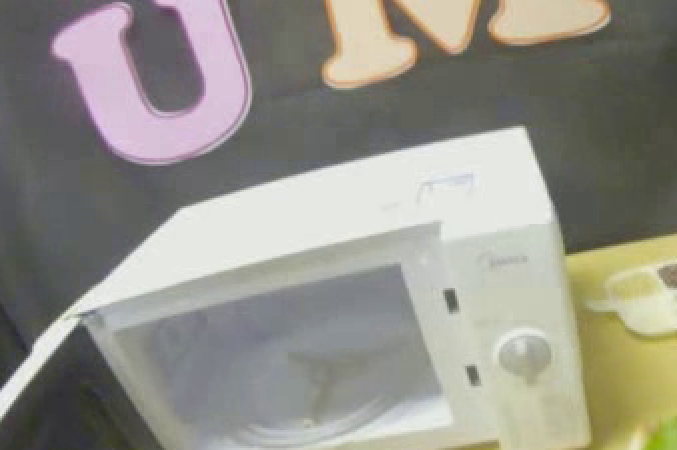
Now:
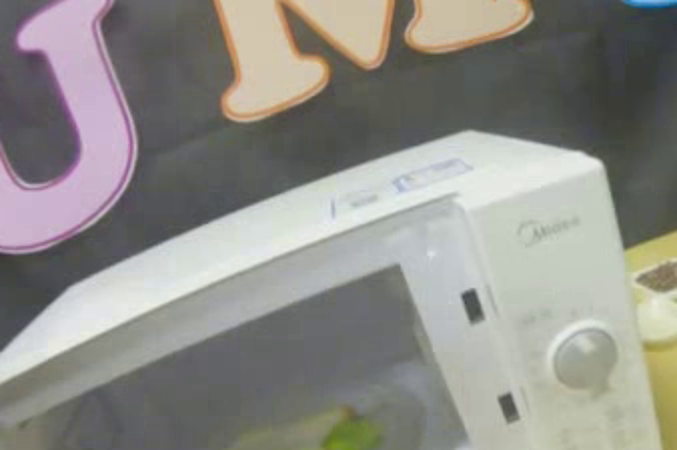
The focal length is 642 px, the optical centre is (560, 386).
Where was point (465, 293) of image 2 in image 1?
[446, 290]
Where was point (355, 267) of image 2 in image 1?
[369, 260]
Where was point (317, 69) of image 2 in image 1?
[406, 49]
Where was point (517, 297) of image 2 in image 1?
[477, 304]
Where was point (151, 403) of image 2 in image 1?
[233, 311]
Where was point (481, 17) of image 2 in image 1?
[560, 16]
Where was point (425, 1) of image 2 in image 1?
out of view
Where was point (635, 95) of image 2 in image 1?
out of view
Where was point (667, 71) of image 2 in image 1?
out of view
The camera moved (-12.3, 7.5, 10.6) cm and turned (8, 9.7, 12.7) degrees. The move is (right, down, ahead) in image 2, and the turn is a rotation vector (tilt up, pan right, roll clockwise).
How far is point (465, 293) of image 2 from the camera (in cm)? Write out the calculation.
Match in image 1: (446, 290)
Lens distortion: too large to triangulate
Depth ≈ 36.1 cm
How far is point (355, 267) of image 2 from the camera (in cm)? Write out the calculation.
Match in image 1: (369, 260)
Lens distortion: too large to triangulate
Depth ≈ 32.9 cm
